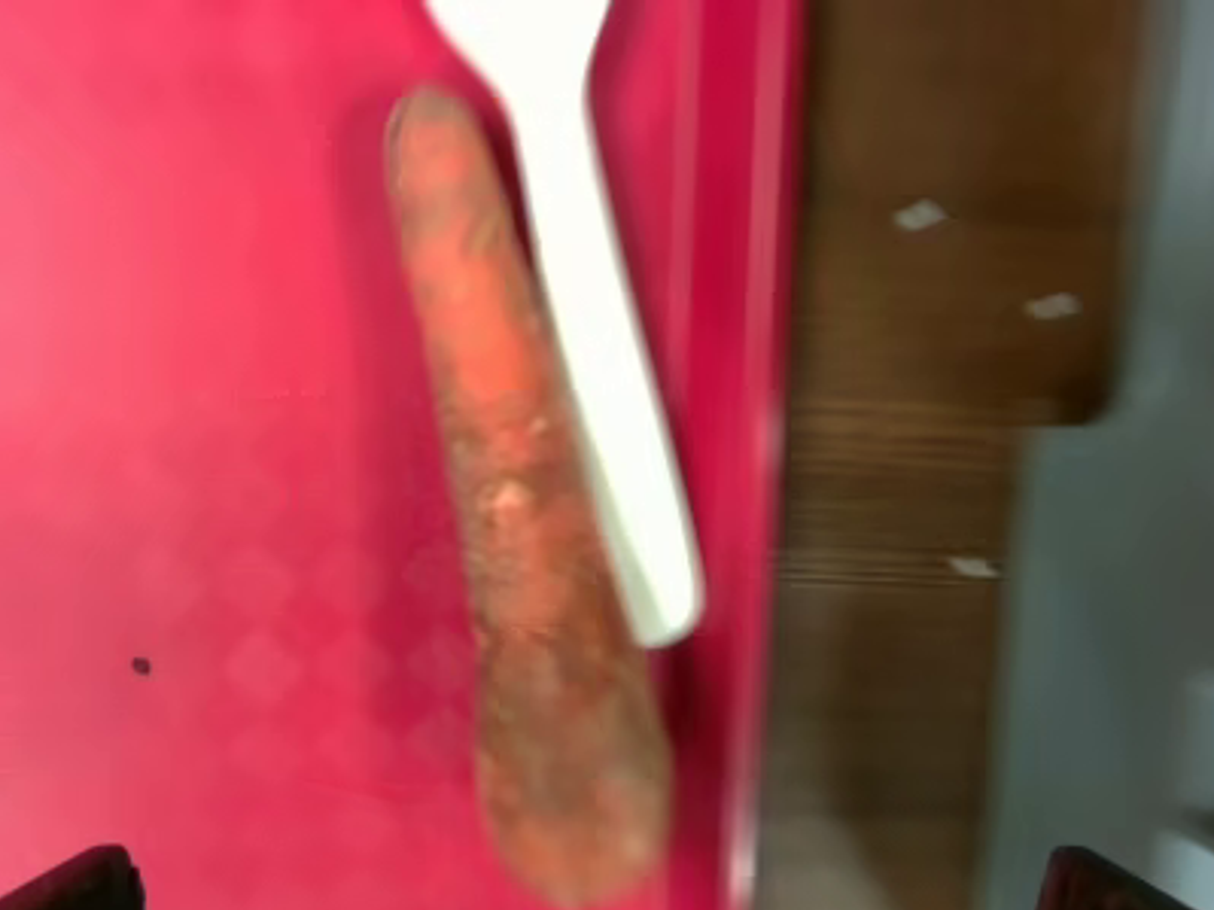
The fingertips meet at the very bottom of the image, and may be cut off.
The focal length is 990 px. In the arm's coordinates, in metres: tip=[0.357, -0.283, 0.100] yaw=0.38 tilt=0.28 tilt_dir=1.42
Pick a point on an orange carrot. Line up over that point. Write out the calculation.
Orange carrot: at (573, 750)
Going straight down, the gripper lands at: (530, 661)
Gap right in the picture ≈ 0.007 m
Gap up in the picture ≈ -0.015 m
Picture right, in the arm's axes = (cos(yaw), sin(yaw)) = (cos(0.38), sin(0.38)) = (0.929, 0.371)
Picture up, in the arm's axes = (-sin(yaw), cos(yaw)) = (-0.371, 0.929)
Move = gap right × picture right + gap up × picture up = 0.007 × (0.929, 0.371) + (-0.015) × (-0.371, 0.929) = (0.012, -0.011) m
Goal = tip + move = (0.357, -0.283) + (0.012, -0.011) = (0.369, -0.294) m
Distance to move = √(0.012² + (-0.011)²) = 0.016 m
Lined up before the move (within 0.02 m)? 0.016 < 0.02, so yes
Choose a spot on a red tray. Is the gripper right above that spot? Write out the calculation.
Red tray: at (31, 455)
Going straight down, the gripper lands at: (530, 661)
Gap right in the picture ≈ -0.087 m
Gap up in the picture ≈ 0.031 m
Picture right, in the arm's axes = (cos(yaw), sin(yaw)) = (cos(0.38), sin(0.38)) = (0.929, 0.371)
Picture up, in the arm's axes = (-sin(yaw), cos(yaw)) = (-0.371, 0.929)
Move = gap right × picture right + gap up × picture up = -0.087 × (0.929, 0.371) + 0.031 × (-0.371, 0.929) = (-0.092, -0.003) m
Goal = tip + move = (0.357, -0.283) + (-0.092, -0.003) = (0.265, -0.286) m
Distance to move = √((-0.092)² + (-0.003)²) = 0.092 m
Lined up (within 0.02 m)? 0.092 ≥ 0.02, so no
